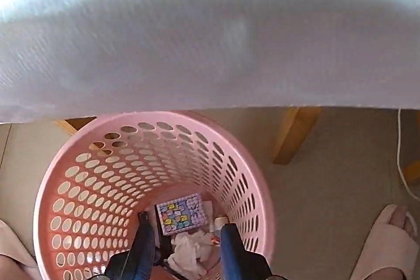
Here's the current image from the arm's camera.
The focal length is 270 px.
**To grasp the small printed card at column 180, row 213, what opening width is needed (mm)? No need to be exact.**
74

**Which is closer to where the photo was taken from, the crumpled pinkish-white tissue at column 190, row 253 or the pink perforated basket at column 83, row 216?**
pink perforated basket

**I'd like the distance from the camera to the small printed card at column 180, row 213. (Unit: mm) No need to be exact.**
426

